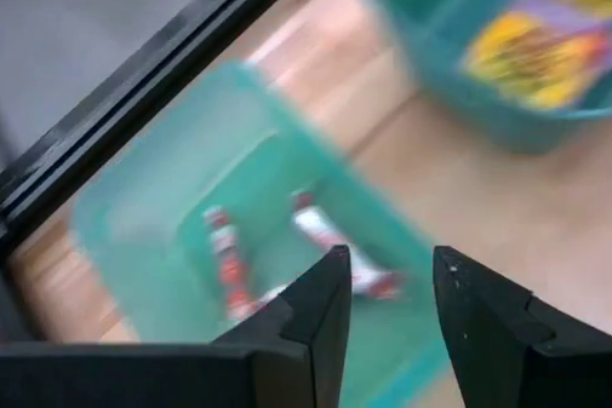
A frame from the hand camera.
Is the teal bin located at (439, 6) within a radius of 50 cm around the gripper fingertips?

yes

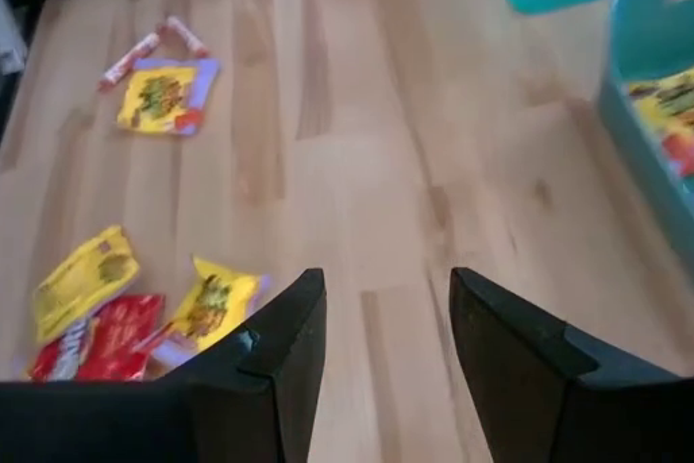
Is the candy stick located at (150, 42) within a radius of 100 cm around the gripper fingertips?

yes

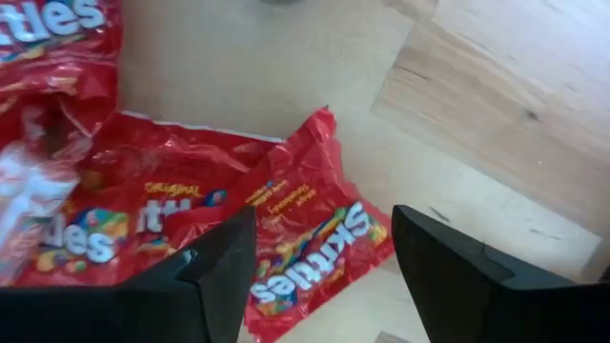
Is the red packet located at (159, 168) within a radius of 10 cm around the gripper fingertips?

yes

